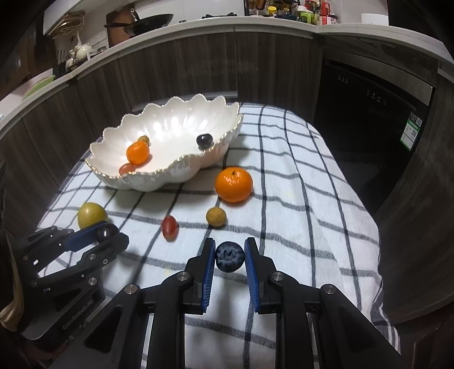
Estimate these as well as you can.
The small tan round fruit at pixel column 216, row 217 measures 2.2 cm across.
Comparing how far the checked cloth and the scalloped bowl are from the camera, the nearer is the checked cloth.
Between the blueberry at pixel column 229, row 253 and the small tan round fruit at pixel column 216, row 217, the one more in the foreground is the blueberry.
